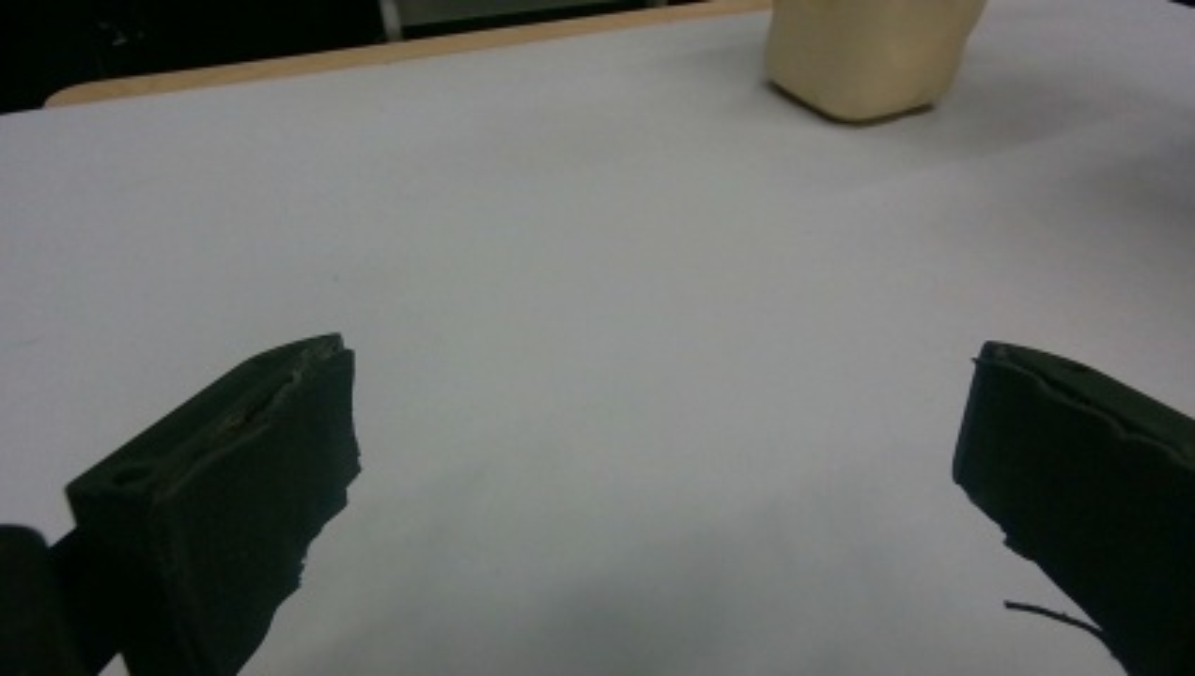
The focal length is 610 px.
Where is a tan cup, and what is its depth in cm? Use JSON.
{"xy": [863, 54], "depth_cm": 29.3}
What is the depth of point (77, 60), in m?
1.19
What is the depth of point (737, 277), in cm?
22.8
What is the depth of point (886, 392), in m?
0.19
